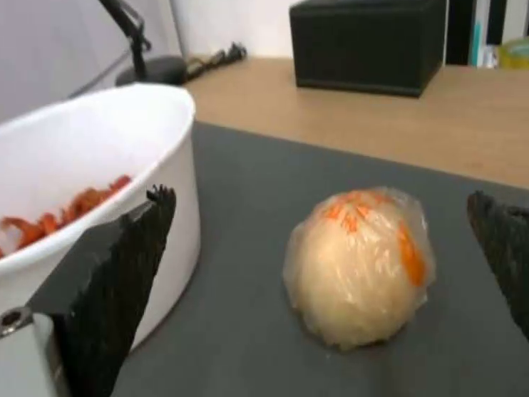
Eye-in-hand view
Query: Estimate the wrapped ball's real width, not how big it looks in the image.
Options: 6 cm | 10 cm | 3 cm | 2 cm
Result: 10 cm
